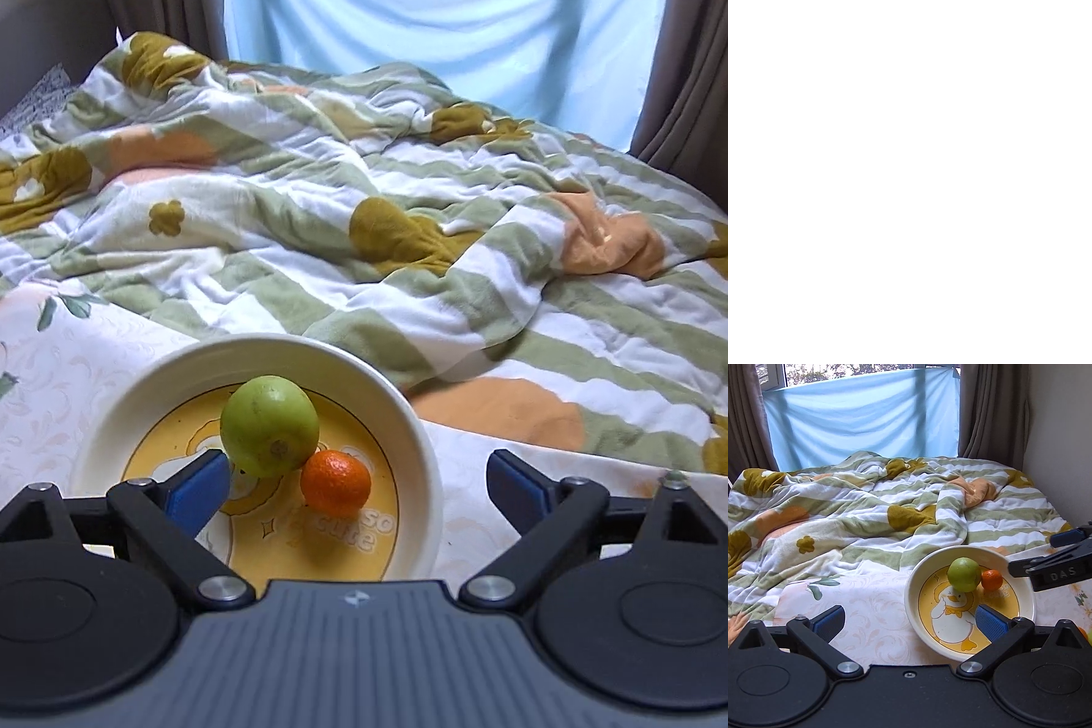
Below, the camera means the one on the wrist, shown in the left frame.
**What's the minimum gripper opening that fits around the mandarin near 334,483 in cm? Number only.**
3.5

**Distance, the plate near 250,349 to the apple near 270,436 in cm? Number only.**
7.1

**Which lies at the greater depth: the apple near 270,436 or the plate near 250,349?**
plate

